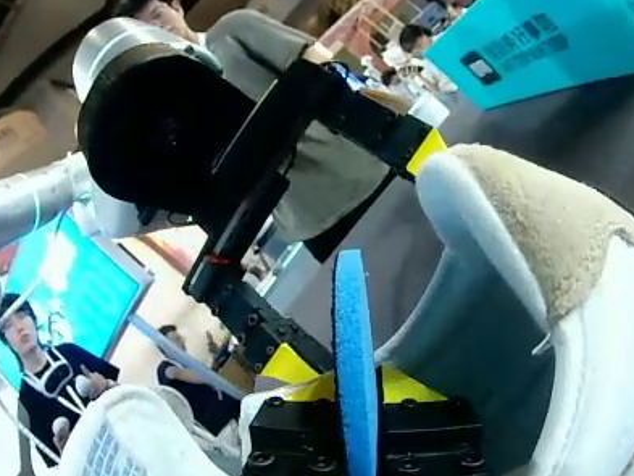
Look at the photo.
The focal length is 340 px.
Query: How far would I have to move to get from point 313,184 to point 221,81 in a straight line, in m? Number only.
Result: 0.825
Query: From where this photo was taken, how far away is point 433,430, in m? Number only.
Result: 0.069
Query: checking depth order, point 310,78 or point 313,184 nearer the camera?
Result: point 310,78
Query: Distance of point 221,81 from camera < 0.17 m? (Y/N)
Result: Y.
Query: Let me know the depth of point 362,418. Answer in m. Number only.
Result: 0.070
